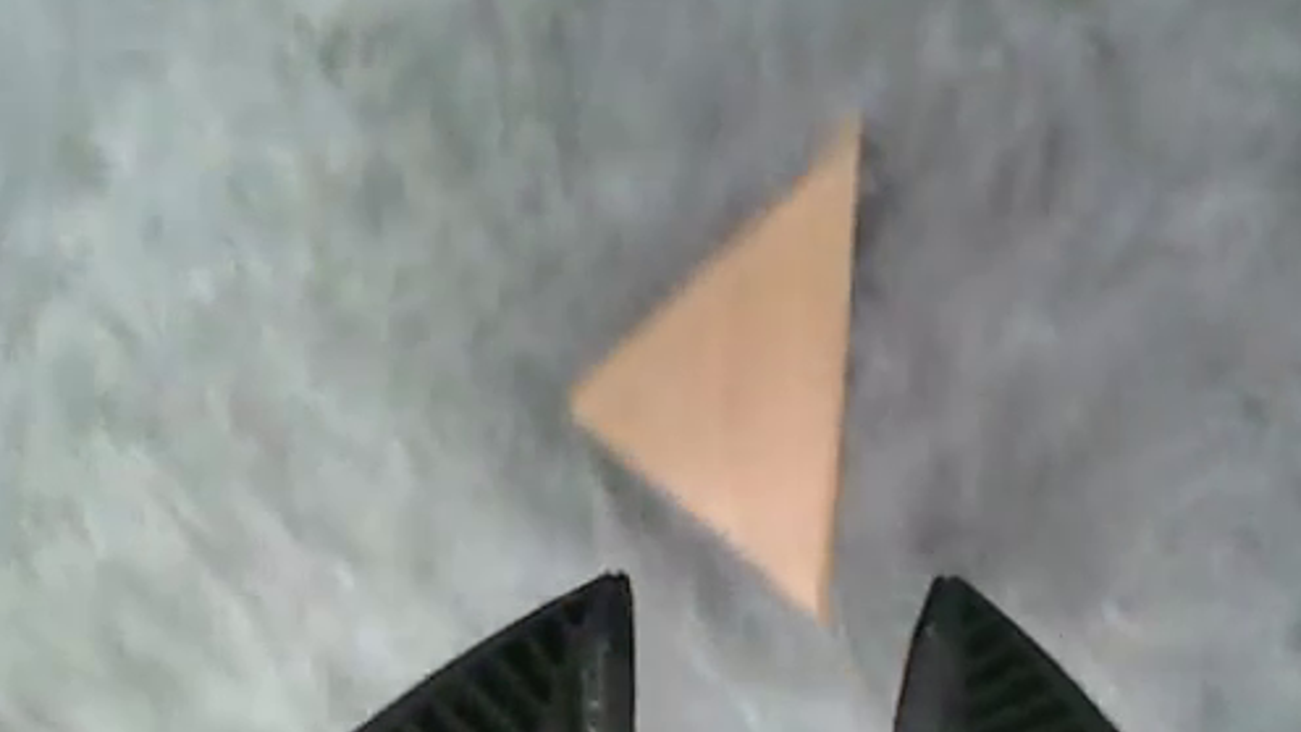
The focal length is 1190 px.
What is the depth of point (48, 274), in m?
0.117
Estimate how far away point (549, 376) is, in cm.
11.8
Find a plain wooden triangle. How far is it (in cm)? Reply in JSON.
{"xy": [720, 400], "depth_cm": 11.6}
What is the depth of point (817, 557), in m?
0.124
